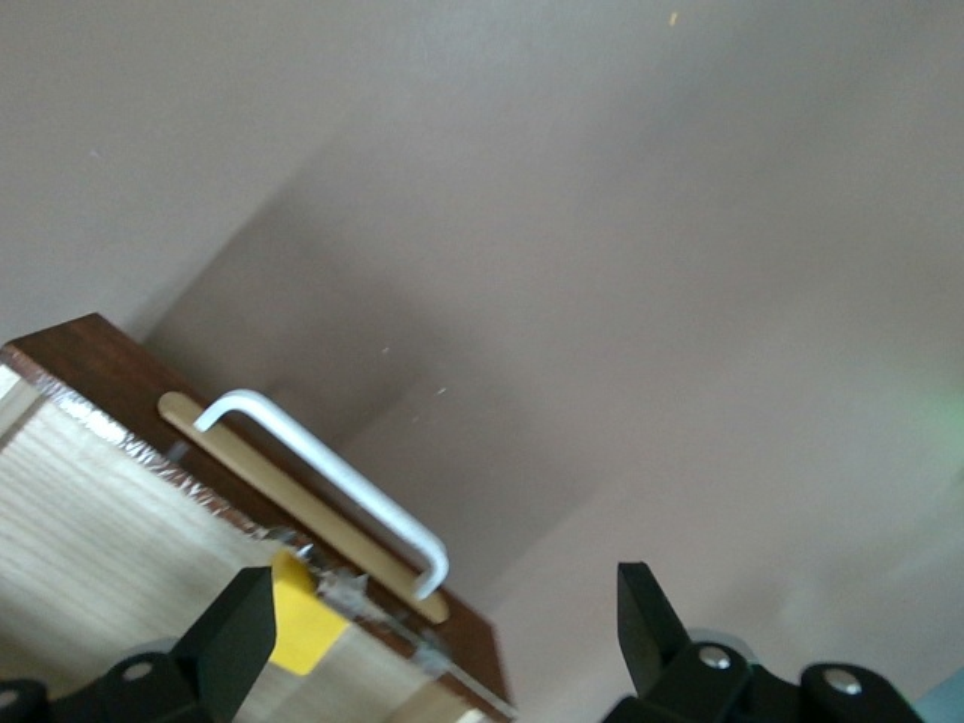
range to the handle at column 345, row 475: 32 cm
the block at column 306, row 622 depth along approach from the gripper tips: 14 cm
the block at column 306, row 622 alignment move from the gripper's centerline: left 8 cm, down 10 cm
the handle at column 345, row 475 left or right of hand: left
